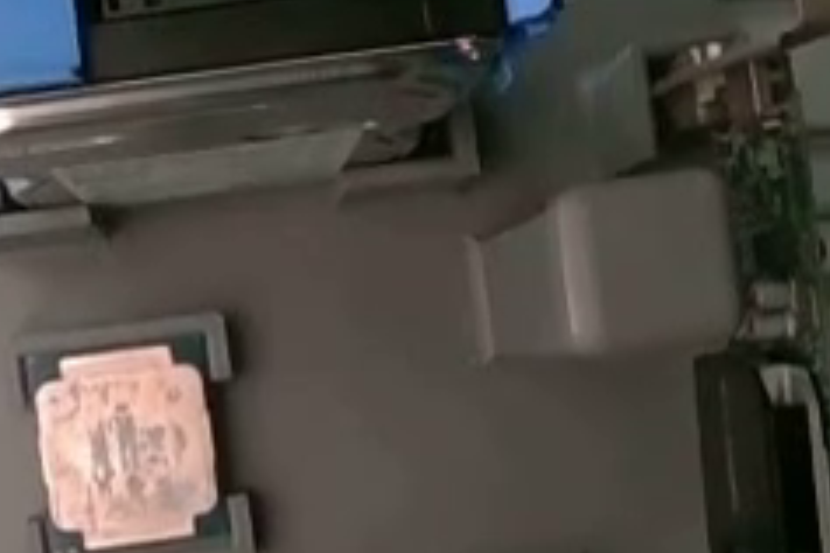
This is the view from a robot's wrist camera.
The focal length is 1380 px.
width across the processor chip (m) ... 0.04
